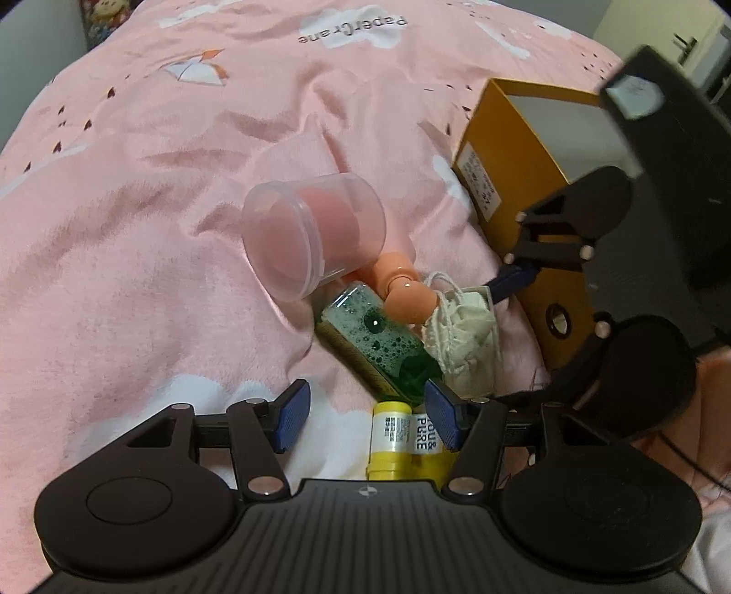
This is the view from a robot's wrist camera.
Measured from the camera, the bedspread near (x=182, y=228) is 0.16 m away.
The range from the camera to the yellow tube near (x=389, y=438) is 0.17 m.
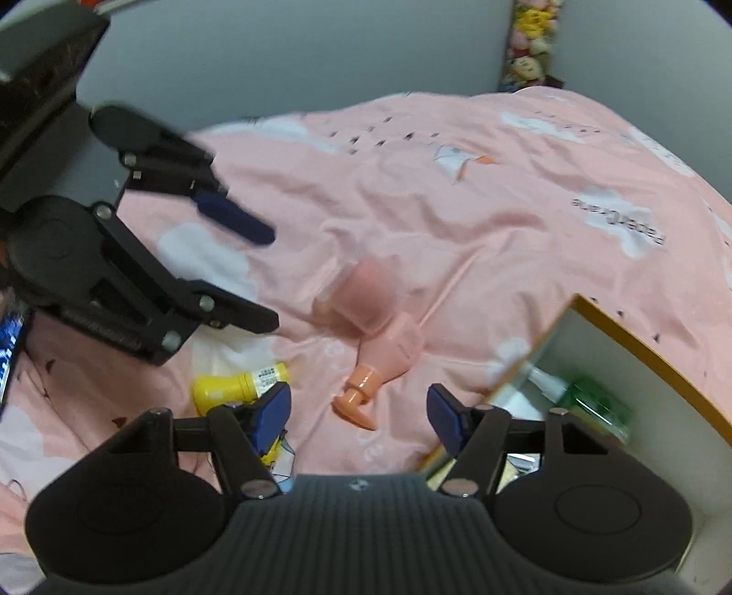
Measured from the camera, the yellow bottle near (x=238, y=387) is 0.27 m away.
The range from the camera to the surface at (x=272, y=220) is 0.31 m.
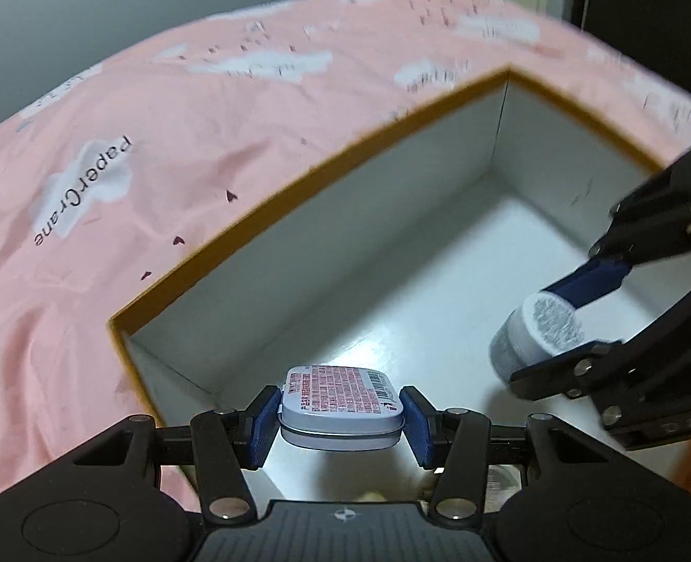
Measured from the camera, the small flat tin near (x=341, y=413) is 0.12 m away.
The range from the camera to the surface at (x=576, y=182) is 0.25 m.
